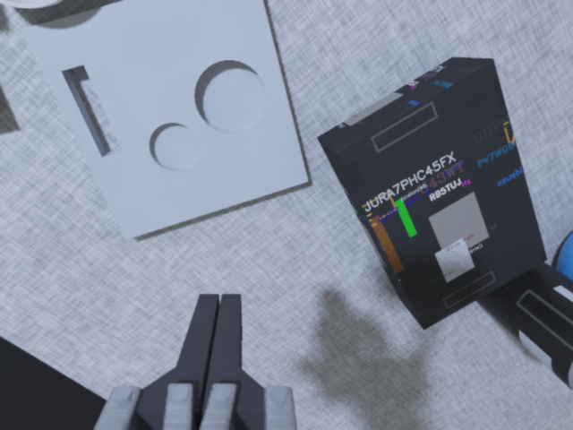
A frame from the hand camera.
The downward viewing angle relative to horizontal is 65°.
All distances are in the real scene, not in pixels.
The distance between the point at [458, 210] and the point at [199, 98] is 20.1 centimetres.
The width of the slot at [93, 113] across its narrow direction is 1.4 centimetres.
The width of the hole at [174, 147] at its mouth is 3.3 centimetres.
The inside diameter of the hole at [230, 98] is 4.7 centimetres.
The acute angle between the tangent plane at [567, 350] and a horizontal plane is 90°.
